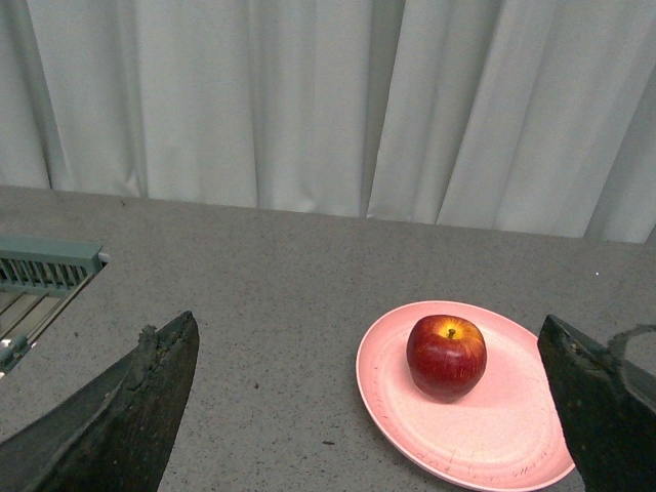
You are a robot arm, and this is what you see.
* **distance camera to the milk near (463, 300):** not in the image
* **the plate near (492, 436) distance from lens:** 38.6 centimetres
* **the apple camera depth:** 37.9 centimetres
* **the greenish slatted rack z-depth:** 60.8 centimetres
